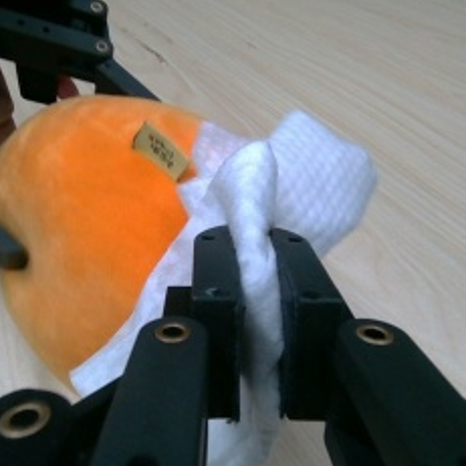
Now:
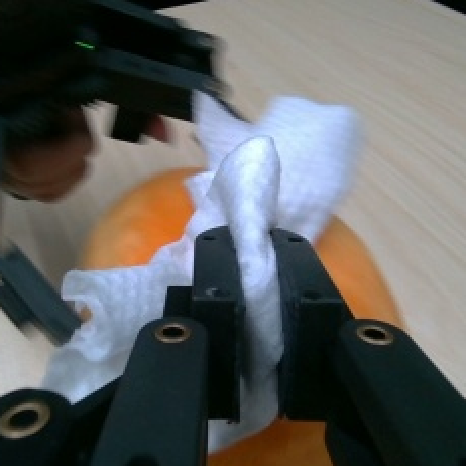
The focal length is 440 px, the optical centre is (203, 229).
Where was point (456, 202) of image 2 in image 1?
[392, 149]
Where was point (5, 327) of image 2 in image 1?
out of view
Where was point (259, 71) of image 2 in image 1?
[196, 43]
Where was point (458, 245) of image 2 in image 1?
[394, 190]
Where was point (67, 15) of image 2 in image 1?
out of view
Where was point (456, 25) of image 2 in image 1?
out of view
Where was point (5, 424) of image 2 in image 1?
on the gripper
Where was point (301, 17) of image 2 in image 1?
out of view
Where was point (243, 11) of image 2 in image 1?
out of view
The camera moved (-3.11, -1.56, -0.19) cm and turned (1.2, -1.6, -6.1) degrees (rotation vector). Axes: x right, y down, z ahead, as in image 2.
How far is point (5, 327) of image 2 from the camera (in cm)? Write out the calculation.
Match in image 1: out of view, so can't triangulate
Depth by eye ≈ 23.4 cm
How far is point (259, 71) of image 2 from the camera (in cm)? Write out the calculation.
Match in image 1: (196, 43)
Lens distortion: small
Corrected for the turn = (196, 43) rotated by (-1.2, 1.6, 6.1) degrees = (227, 55)
Parallax in x = 227 - 259 = -32 px
Pixels from centre = 227 - 203 = 24 px
Depth = (focal length * move right - pixels from centre * move ahead) / parallax = (440 * (-3.11) - 24 * (-0.19)) / (-32) = (-1368.4 - (-4.56)) / (-32) = -1363.84 / (-32) = 42.6 cm
